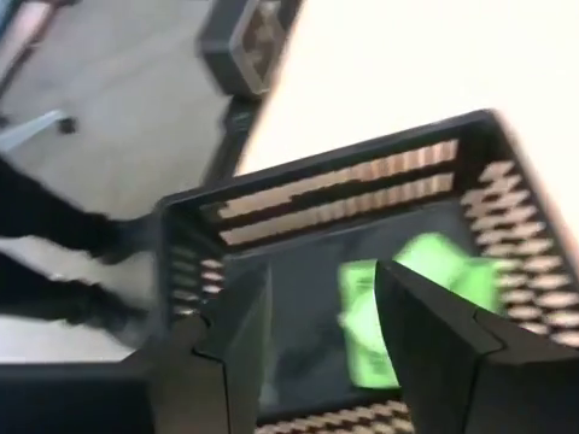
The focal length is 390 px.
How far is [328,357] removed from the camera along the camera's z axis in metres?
0.183

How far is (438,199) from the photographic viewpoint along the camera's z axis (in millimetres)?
197

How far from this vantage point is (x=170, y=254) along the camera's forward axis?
17.0 cm

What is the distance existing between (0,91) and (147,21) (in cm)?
70.5

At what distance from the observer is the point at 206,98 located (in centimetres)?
135.9

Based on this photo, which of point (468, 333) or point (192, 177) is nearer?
point (468, 333)

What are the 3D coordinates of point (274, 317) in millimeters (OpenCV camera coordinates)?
(-7, 50, 198)

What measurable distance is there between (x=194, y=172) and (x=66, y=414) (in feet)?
4.131

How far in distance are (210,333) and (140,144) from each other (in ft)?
4.643

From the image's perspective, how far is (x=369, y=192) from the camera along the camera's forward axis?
0.187 metres

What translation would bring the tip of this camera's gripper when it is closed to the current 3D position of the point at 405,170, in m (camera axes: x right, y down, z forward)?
(0.041, -0.039, 0.067)

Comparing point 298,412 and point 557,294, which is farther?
point 298,412

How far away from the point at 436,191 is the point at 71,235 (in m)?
0.945

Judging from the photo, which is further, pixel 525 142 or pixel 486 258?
pixel 525 142

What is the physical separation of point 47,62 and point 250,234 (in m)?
1.909

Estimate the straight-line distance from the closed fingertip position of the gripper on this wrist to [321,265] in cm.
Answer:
9.3

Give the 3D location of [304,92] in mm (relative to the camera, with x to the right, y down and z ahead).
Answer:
(10, -80, 250)

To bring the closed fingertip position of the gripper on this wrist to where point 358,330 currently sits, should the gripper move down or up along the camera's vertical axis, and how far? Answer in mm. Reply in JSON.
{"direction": "down", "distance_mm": 31}

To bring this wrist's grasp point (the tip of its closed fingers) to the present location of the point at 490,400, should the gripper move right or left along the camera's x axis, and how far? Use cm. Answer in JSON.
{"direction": "right", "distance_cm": 1.8}

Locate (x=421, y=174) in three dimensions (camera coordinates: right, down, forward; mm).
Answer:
(61, -20, 181)

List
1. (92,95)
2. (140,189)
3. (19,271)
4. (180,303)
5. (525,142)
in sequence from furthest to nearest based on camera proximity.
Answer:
(92,95)
(140,189)
(19,271)
(525,142)
(180,303)

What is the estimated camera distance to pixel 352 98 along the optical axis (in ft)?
0.787

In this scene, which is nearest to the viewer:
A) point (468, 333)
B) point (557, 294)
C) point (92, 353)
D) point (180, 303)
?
point (468, 333)

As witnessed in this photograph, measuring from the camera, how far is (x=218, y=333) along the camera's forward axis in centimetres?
6.6

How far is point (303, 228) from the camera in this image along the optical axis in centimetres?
20.3

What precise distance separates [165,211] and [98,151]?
1.394 meters

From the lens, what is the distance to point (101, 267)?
1.189 meters
